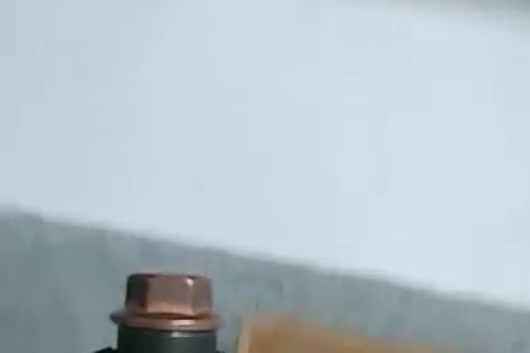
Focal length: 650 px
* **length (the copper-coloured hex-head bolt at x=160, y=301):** 16 millimetres.
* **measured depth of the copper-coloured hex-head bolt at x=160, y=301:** 114 millimetres.
